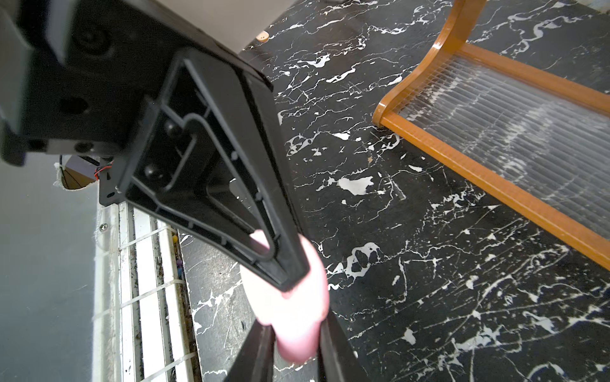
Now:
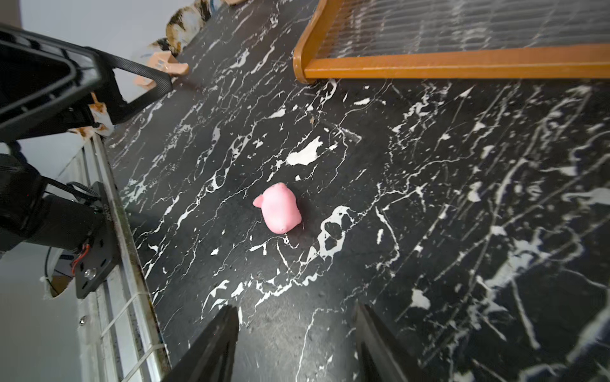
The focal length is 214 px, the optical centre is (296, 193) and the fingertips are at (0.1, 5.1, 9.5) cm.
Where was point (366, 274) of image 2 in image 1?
[376, 302]
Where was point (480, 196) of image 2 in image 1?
[474, 286]
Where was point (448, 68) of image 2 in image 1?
[490, 187]
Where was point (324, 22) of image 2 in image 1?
[412, 84]
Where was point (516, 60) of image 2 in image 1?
[536, 209]
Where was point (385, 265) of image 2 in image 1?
[393, 302]
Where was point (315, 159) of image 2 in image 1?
[363, 194]
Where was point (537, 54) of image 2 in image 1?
[550, 212]
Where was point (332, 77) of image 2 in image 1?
[399, 134]
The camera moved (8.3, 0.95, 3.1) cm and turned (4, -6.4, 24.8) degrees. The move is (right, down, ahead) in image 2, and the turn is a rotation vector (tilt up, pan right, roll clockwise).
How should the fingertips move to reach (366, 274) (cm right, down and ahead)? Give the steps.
In image 1: (376, 302)
Lens distortion: small
With the camera's turn undone = (376, 302) rotated by (-4, 6.4, -24.8) degrees = (454, 275)
Parallax in x = 454 - 366 = 88 px
Pixels from centre = 454 - 296 = 158 px
Depth = (focal length * move right - pixels from centre * move ahead) / parallax = (214 * 8.3 - 158 * 3.1) / 88 = (1776.2 - 489.8) / 88 = 1286.4 / 88 = 14.6 cm
Right of the camera ≈ 4.8 cm
Down from the camera ≈ 5.2 cm
From the fingertips = (right, down, depth) - fingertips = (4.8, 5.2, 14.6) - (0.1, 5.1, 9.5) = (4.7, 0.1, 5.1) cm
Is that point where the fingertips would close? no
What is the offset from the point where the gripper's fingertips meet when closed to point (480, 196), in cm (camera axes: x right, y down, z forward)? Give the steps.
In image 1: (474, 286)
Lens distortion: small
With the camera's turn undone = (474, 286) rotated by (-4, 6.4, -24.8) degrees = (554, 214)
Parallax in x = 554 - 480 = 74 px
Pixels from centre = 554 - 296 = 258 px
Depth = (focal length * move right - pixels from centre * move ahead) / parallax = (214 * 8.3 - 258 * 3.1) / 74 = (1776.2 - 799.8) / 74 = 976.4 / 74 = 13.2 cm
Right of the camera ≈ 11.5 cm
Down from the camera ≈ 0.2 cm
From the fingertips = (right, down, depth) - fingertips = (11.5, 0.2, 13.2) - (0.1, 5.1, 9.5) = (11.4, -4.9, 3.7) cm
Is that point where the fingertips would close? no
